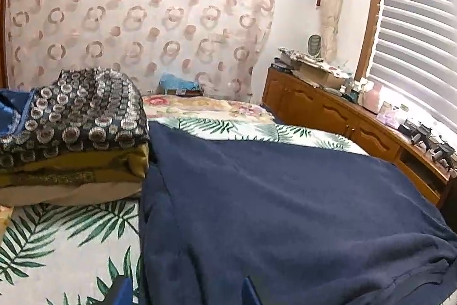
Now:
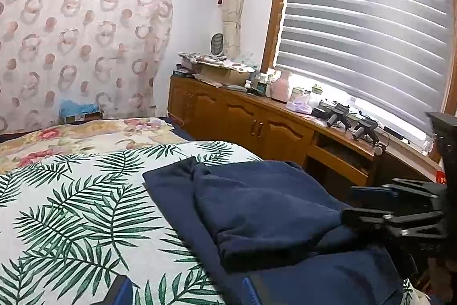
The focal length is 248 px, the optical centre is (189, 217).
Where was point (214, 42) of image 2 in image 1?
[311, 43]
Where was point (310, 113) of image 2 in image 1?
[397, 128]
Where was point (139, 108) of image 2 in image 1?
[237, 93]
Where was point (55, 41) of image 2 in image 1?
[160, 16]
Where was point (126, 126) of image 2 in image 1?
[230, 107]
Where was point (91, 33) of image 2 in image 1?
[197, 15]
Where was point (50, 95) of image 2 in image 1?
[152, 66]
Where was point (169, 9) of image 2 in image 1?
[271, 3]
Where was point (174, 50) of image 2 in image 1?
[274, 44]
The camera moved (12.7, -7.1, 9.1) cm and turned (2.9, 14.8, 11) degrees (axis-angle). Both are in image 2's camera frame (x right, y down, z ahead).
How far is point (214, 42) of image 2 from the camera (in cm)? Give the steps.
Match in image 1: (311, 43)
Lens distortion: too large to triangulate
Depth: about 196.9 cm
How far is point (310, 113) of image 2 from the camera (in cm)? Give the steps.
Match in image 1: (397, 128)
Lens distortion: too large to triangulate
Depth: about 132.1 cm
